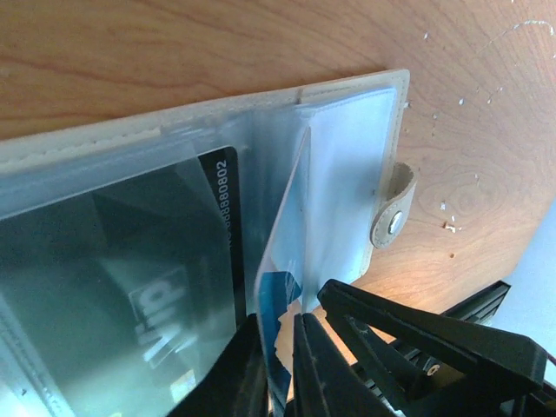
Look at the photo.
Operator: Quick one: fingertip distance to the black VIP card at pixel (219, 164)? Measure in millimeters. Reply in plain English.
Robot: The straight-line distance between the gripper tips and the black VIP card at pixel (219, 164) is 50 mm.
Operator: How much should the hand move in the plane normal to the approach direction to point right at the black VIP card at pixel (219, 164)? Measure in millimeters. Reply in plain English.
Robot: In the gripper frame, pointing the fingers straight at the black VIP card at pixel (219, 164) calls for a shift of 17 mm left and 44 mm up.
